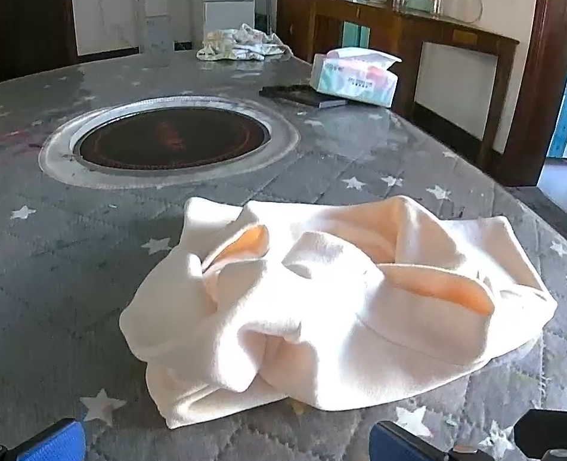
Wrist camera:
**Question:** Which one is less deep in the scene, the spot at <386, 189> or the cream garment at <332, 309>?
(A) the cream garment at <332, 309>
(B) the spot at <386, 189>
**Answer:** (A) the cream garment at <332, 309>

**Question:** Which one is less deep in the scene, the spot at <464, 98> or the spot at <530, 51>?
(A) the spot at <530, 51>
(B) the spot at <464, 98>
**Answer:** (A) the spot at <530, 51>

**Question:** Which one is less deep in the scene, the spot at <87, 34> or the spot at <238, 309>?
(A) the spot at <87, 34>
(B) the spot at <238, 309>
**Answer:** (B) the spot at <238, 309>

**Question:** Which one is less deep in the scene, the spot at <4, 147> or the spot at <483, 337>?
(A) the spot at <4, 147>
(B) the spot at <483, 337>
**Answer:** (B) the spot at <483, 337>

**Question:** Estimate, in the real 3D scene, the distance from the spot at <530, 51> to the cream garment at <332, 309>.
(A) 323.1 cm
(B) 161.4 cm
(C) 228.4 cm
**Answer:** (C) 228.4 cm

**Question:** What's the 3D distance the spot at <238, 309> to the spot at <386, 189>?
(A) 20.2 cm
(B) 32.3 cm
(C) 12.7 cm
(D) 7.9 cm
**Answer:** (B) 32.3 cm

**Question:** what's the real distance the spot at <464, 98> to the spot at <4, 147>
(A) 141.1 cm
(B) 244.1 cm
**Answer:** (B) 244.1 cm

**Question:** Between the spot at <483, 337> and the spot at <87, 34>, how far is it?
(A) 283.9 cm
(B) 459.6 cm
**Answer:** (B) 459.6 cm

